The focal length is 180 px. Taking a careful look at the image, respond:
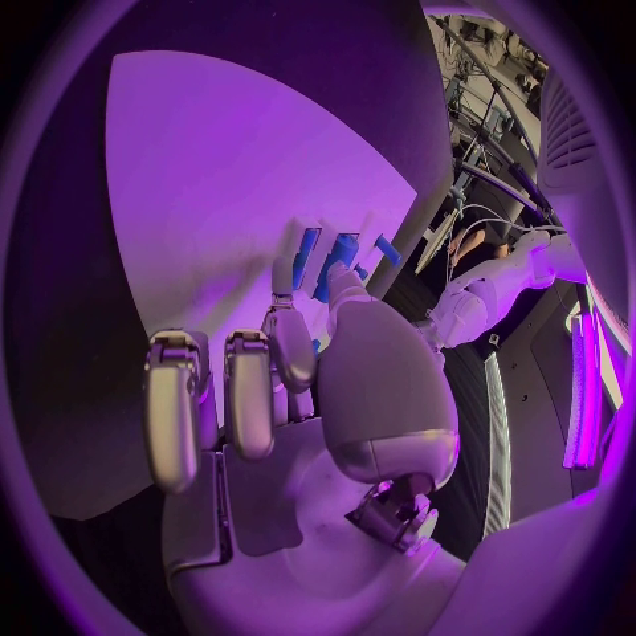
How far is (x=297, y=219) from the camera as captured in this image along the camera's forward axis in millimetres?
129

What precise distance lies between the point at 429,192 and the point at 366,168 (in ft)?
1.06

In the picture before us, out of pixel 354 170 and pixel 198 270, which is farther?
pixel 354 170

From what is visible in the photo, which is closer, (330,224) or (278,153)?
(278,153)

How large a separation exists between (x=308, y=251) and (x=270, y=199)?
0.161 feet

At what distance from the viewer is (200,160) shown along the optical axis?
0.199 feet

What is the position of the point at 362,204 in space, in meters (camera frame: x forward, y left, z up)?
(0.179, -0.054, 0.099)

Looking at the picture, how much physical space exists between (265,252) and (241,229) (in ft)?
0.09

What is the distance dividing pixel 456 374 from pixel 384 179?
2055 millimetres

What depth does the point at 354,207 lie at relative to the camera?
172mm

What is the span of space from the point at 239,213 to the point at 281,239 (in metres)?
0.04

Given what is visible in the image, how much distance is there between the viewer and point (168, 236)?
6.9 centimetres

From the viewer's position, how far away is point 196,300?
4.18 inches

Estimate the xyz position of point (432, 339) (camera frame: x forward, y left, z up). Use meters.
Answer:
(0.343, -0.265, -0.041)

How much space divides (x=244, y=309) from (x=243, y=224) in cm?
6.7

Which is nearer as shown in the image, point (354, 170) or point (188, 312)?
point (188, 312)

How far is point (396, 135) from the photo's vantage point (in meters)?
0.14

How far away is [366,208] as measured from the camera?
18.8 centimetres

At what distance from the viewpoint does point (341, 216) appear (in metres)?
0.17

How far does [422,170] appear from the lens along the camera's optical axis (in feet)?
0.77

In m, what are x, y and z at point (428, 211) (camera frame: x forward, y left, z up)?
(0.430, -0.343, 0.251)

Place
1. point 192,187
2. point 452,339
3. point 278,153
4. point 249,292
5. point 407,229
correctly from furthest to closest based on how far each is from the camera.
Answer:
1. point 407,229
2. point 452,339
3. point 249,292
4. point 278,153
5. point 192,187

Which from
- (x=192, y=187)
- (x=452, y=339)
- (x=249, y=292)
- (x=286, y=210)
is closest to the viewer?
(x=192, y=187)
